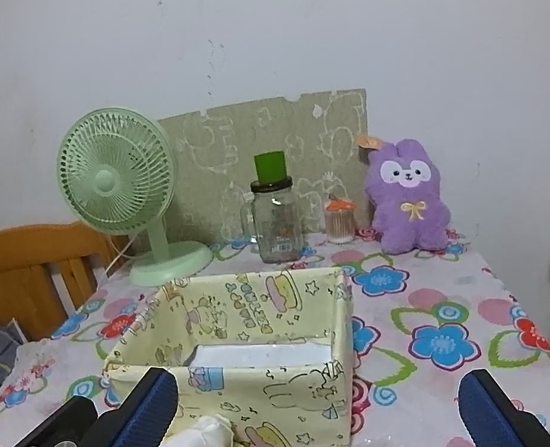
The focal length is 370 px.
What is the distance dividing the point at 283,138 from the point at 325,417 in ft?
1.857

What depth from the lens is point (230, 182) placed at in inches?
29.87

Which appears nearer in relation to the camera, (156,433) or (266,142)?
(156,433)

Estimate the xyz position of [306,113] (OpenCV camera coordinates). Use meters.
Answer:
(0.057, -0.214, 0.696)

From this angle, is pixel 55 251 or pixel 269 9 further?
pixel 55 251

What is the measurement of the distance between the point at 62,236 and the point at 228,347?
0.638 metres

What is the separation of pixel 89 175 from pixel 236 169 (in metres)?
0.307

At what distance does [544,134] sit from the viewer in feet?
2.045

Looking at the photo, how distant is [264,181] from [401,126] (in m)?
0.294

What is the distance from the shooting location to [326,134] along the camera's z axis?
0.704 meters

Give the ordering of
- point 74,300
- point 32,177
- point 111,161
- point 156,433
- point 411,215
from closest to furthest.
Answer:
1. point 156,433
2. point 111,161
3. point 411,215
4. point 32,177
5. point 74,300

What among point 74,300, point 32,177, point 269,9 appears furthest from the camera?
point 74,300

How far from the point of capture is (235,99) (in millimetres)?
703

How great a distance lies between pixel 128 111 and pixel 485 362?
0.580 metres

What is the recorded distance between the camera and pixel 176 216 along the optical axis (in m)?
0.797

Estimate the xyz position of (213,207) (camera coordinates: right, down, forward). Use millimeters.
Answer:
(-131, -34, 781)

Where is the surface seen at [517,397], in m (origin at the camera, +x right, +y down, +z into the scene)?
(0.221, 0.155, 0.257)

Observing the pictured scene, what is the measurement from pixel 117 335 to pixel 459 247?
1.891ft

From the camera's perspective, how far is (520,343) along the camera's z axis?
0.325m

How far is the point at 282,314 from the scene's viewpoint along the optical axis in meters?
0.388

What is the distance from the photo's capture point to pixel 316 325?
0.386 m

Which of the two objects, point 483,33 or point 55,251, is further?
point 55,251

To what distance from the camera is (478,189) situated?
68.7 cm
